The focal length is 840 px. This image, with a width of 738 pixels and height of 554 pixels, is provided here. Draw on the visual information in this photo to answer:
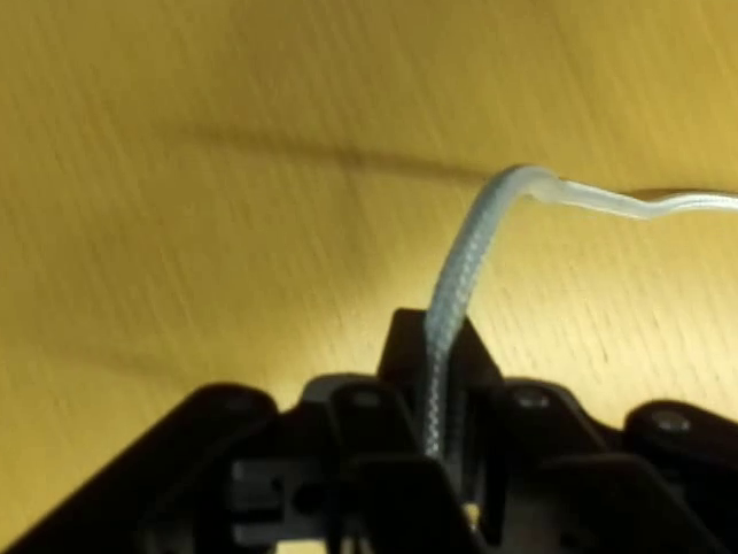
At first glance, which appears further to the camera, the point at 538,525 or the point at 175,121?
the point at 175,121

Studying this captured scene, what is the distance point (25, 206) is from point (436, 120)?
14.6 centimetres

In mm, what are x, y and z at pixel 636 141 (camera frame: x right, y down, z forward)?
(93, -48, 309)

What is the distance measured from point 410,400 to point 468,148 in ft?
0.59

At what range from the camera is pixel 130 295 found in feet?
0.94

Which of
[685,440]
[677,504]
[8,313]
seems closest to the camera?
[677,504]

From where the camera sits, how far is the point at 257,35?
0.29m

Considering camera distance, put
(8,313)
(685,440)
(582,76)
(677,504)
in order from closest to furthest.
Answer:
(677,504) < (685,440) < (8,313) < (582,76)

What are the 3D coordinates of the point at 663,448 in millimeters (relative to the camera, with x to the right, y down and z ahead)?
(40, 23, 122)

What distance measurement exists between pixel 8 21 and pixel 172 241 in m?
0.09

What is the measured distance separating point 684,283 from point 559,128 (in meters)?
0.07

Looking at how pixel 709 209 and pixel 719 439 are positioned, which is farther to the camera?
pixel 709 209

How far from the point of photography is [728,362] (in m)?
0.32

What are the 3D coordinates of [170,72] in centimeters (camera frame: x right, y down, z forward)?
(-6.8, -7.0, 28.3)

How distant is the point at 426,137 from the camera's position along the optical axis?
29.8cm

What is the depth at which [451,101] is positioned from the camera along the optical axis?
0.30 m

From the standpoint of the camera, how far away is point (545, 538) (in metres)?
0.11

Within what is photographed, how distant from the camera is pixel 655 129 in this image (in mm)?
310

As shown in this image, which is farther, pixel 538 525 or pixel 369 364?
pixel 369 364

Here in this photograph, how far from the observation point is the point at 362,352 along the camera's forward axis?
11.81 inches

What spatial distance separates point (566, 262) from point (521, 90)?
0.206 feet

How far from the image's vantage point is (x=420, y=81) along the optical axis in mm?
296

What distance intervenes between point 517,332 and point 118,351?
141mm
